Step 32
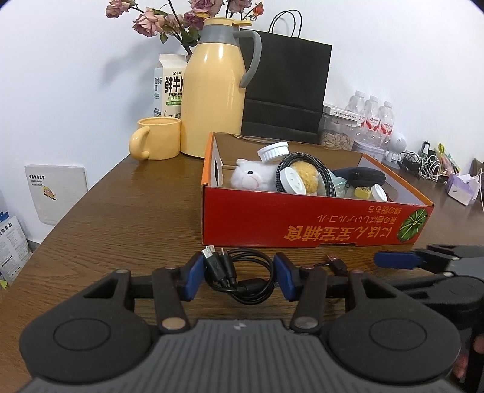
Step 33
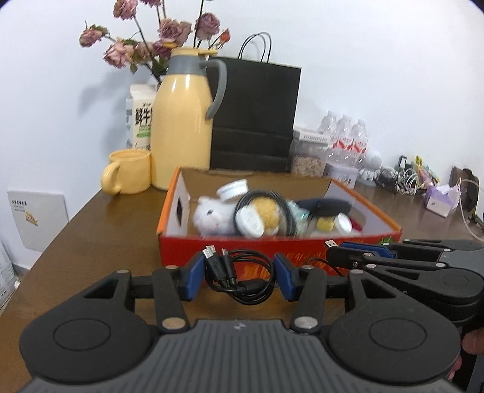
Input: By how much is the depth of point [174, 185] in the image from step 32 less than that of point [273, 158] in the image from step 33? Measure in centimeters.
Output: 26.2 cm
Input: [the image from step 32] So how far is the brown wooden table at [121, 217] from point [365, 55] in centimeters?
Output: 82.5 cm
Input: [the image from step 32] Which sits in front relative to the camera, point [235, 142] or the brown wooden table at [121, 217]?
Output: the brown wooden table at [121, 217]
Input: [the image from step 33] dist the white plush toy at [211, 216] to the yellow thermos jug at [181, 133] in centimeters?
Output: 22.9 cm
